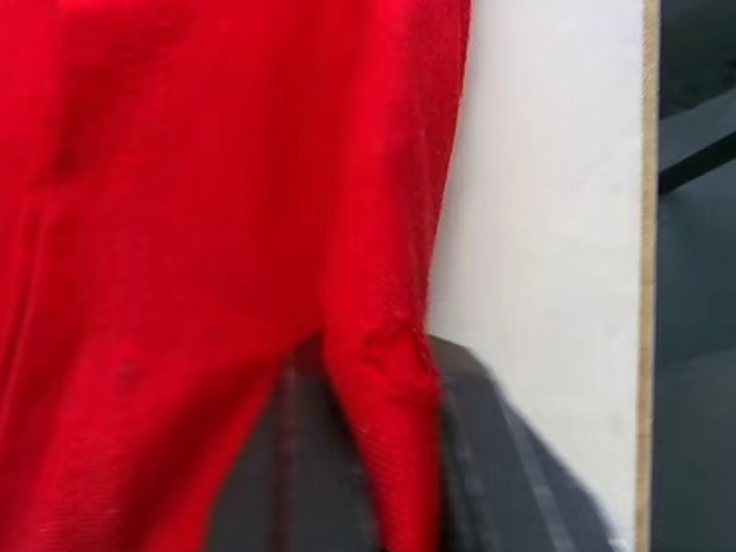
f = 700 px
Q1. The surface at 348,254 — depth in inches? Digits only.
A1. 3.3

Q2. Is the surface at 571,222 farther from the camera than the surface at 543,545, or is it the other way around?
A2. surface at 571,222

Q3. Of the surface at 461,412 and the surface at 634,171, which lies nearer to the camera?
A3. surface at 461,412

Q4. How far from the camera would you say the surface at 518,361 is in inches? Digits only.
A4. 4.2

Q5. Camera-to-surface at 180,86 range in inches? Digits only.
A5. 4.4

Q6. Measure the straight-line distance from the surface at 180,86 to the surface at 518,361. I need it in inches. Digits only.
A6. 2.7

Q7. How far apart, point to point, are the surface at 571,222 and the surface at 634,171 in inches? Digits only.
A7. 0.6

